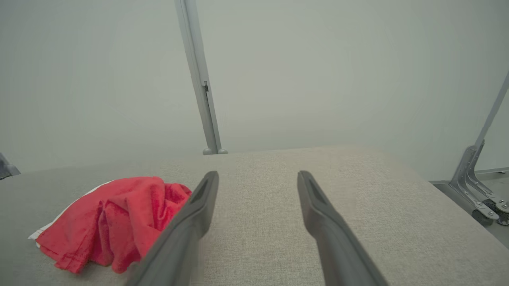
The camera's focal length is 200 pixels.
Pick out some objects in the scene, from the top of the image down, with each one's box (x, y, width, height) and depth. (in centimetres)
1. gray metal stand: [175, 0, 53, 155], 59.3 cm
2. gray metal stand: [449, 145, 50, 75], 74.3 cm
3. red cloth: [36, 177, 155, 96], 20.0 cm

